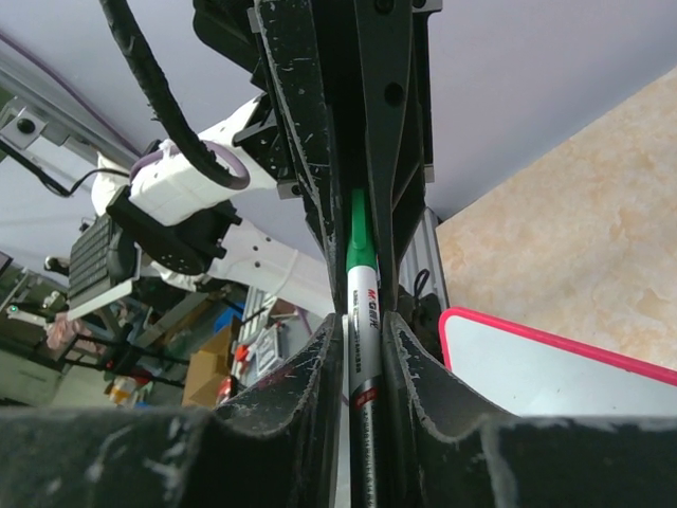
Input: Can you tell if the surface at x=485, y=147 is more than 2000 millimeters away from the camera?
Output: No
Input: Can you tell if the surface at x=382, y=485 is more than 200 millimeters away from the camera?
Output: No
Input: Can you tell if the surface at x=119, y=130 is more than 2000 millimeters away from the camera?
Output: No
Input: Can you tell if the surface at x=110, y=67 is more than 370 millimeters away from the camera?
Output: Yes
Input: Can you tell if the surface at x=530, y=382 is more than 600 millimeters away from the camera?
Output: No
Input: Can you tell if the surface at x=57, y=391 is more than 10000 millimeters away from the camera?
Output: No
